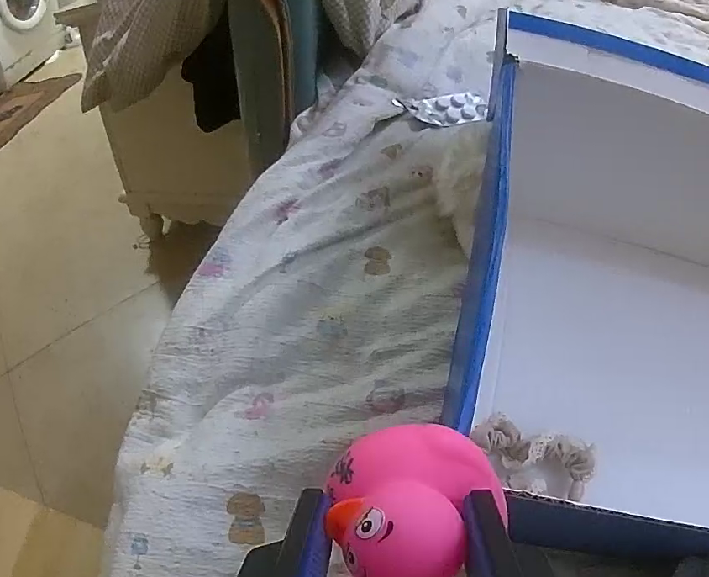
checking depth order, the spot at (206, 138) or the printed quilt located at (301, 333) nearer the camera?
printed quilt located at (301, 333)
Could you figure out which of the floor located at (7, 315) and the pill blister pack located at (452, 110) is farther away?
floor
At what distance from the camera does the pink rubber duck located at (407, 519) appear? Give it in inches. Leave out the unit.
3.9
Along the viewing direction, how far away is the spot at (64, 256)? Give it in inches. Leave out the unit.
45.1
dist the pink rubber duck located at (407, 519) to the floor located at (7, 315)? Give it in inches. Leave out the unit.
49.0
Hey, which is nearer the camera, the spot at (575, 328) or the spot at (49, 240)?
spot at (575, 328)
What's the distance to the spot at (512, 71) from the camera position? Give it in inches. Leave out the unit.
10.0
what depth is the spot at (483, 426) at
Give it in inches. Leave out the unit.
10.3
